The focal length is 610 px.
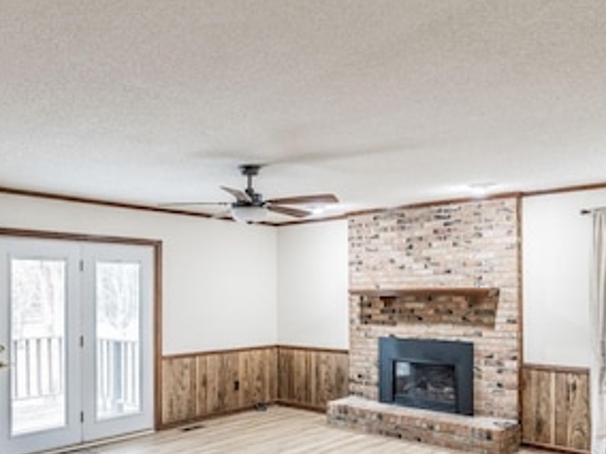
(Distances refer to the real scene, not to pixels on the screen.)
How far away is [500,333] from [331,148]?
10.2 ft

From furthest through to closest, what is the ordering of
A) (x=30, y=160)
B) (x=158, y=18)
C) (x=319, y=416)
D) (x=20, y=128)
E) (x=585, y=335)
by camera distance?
(x=319, y=416)
(x=585, y=335)
(x=30, y=160)
(x=20, y=128)
(x=158, y=18)

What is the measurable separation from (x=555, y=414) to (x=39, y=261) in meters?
5.20

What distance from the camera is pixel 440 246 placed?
22.1ft

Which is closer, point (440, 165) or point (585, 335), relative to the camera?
point (440, 165)

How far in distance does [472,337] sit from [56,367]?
4268 millimetres

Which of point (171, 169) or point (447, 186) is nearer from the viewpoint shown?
point (171, 169)

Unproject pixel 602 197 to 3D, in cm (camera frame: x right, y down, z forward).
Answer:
(271, -23, 583)

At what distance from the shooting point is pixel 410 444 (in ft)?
19.8

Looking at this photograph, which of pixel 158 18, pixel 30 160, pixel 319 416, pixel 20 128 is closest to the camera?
pixel 158 18

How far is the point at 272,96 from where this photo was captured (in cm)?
318

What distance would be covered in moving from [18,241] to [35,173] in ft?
3.42

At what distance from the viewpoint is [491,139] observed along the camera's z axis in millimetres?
4151

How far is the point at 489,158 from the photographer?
4.72 metres

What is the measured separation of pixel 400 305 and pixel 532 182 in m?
2.09

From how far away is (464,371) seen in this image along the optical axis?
6.39m

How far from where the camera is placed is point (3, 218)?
5.51 metres

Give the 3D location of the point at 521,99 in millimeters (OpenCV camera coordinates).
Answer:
(1112, -634, 3324)

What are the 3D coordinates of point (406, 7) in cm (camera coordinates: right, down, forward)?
(35, -75, 227)

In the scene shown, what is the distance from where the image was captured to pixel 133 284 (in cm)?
658

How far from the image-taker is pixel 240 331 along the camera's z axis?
303 inches

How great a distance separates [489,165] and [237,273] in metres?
3.79
